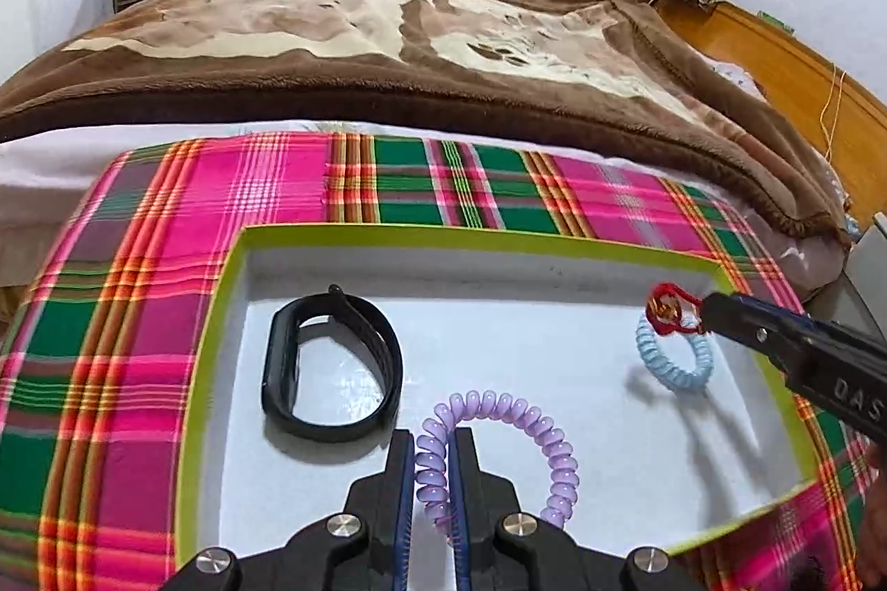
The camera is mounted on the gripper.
In top-left-origin pixel coordinates, would checking whether the y of the purple coil is below the y of the black wristband numerically return true? no
Viewed upside down, would the purple coil look lower in the photo than the black wristband? no
